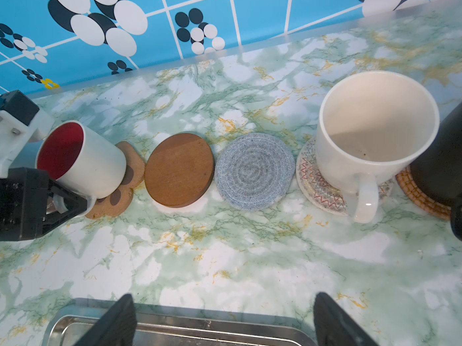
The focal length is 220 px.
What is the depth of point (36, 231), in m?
0.23
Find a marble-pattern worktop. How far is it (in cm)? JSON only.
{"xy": [198, 253], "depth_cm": 28.9}
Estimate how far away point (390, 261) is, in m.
0.23
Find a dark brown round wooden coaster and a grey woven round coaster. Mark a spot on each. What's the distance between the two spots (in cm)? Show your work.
Dark brown round wooden coaster: at (179, 169), depth ~ 32.9 cm
Grey woven round coaster: at (254, 171), depth ~ 30.1 cm
Gap in the image plane ~ 10.5 cm
Depth gap = 32.9 - 30.1 = 2.8 cm
Distance = sqrt(gap in the image plane**2 + depth gap**2) = sqrt(10.5**2 + 2.8**2) = 10.9 cm
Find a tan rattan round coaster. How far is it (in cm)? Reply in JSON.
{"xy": [421, 194], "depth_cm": 24.3}
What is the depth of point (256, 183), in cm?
29.4
